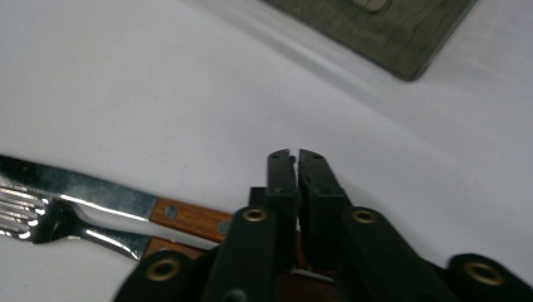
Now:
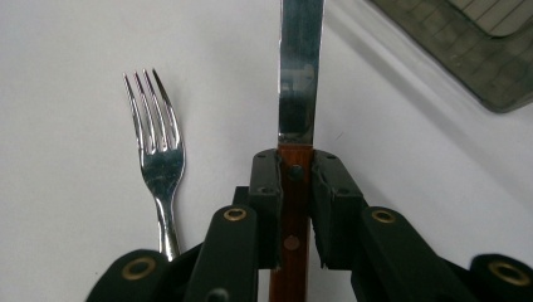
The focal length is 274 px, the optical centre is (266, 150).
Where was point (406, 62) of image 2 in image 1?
[322, 53]
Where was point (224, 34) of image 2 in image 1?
[161, 55]
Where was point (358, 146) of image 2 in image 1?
[288, 126]
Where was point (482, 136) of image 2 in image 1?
[399, 101]
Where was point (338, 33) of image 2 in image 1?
[260, 40]
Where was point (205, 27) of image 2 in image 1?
[145, 52]
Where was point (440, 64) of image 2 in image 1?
[352, 51]
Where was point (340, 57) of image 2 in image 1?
[263, 58]
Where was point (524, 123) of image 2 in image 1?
[434, 86]
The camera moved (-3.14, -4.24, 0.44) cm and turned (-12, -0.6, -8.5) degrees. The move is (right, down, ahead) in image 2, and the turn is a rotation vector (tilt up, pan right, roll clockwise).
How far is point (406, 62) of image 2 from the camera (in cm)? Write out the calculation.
Match in image 1: (322, 53)
Lens distortion: small
Corrected for the turn = (322, 53) rotated by (12, 0.6, 8.5) degrees = (351, -7)
Shift in y = -7 − 62 = -69 px
Pixels from centre = -7 − 150 = -157 px
Depth = (focal length × move down − pixels from centre × move ahead) / shift = (274 × (-4.24) − (-157) × 0.44) / (-69) = (-1161.76 − (-69.08)) / (-69) = -1092.68 / (-69) = 15.8 cm
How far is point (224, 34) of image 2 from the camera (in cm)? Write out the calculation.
Match in image 1: (161, 55)
Lens distortion: small
Corrected for the turn = (161, 55) rotated by (12, 0.6, 8.5) degrees = (174, -31)
Shift in y = -31 − 34 = -65 px
Pixels from centre = -31 − 150 = -181 px
Depth = (focal length × move down − pixels from centre × move ahead) / shift = (274 × (-4.24) − (-181) × 0.44) / (-65) = (-1161.76 − (-79.64)) / (-65) = -1082.12 / (-65) = 16.6 cm
